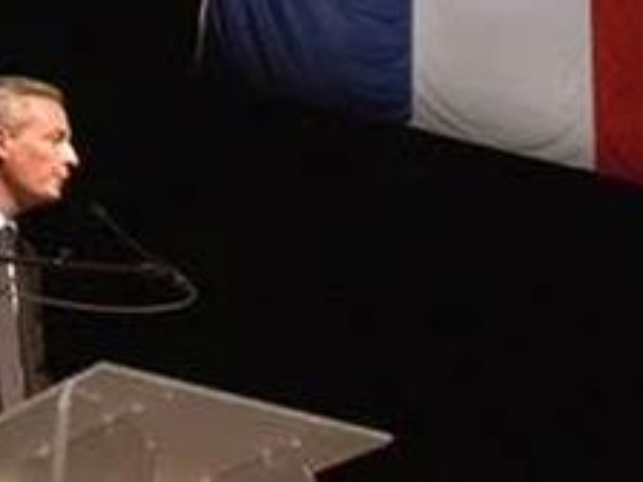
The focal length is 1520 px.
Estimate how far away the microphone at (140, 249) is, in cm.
210.9
